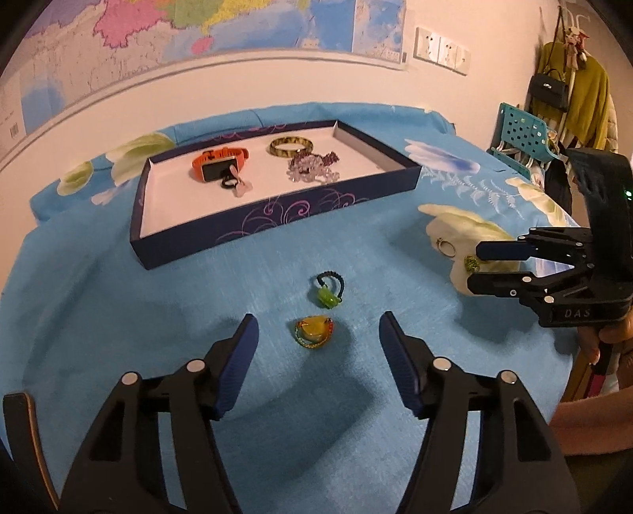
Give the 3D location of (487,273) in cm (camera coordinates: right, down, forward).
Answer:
(12.4, 1.3, 14.8)

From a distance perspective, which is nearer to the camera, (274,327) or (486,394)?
(486,394)

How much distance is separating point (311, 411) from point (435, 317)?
0.102 metres

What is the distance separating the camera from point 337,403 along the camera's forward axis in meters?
0.111

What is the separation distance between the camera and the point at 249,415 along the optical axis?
4.01 inches

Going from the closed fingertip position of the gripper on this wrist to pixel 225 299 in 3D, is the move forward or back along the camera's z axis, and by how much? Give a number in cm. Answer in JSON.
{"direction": "forward", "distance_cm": 2.1}

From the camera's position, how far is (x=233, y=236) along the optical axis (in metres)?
0.187

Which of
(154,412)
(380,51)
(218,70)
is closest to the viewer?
(154,412)

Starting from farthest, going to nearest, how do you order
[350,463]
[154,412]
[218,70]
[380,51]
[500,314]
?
[380,51]
[218,70]
[500,314]
[350,463]
[154,412]

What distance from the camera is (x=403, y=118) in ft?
1.570

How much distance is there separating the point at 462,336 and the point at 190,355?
17.5 cm

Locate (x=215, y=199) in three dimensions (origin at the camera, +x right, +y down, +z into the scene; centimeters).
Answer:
(-10.4, -5.6, 22.7)

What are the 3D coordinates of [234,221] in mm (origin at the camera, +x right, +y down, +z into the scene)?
(-65, -26, 178)

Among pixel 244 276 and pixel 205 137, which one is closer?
pixel 244 276

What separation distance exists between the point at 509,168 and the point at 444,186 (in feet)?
0.956

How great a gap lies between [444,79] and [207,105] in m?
0.596

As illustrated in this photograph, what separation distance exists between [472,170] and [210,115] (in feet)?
1.486

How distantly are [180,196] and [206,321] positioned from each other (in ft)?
0.523

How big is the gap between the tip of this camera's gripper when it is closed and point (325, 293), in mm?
23

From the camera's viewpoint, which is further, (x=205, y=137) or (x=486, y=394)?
(x=205, y=137)

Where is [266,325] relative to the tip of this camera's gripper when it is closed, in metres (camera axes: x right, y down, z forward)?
(-0.031, 0.008, 0.011)

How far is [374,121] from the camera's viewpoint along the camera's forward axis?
0.450 m

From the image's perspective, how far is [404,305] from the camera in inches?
6.18

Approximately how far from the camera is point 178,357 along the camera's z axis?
0.119 m

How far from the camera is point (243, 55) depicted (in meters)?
0.279

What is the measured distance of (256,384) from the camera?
11.5 cm

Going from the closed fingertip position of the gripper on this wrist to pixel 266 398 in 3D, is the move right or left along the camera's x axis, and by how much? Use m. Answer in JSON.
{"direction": "left", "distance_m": 0.027}
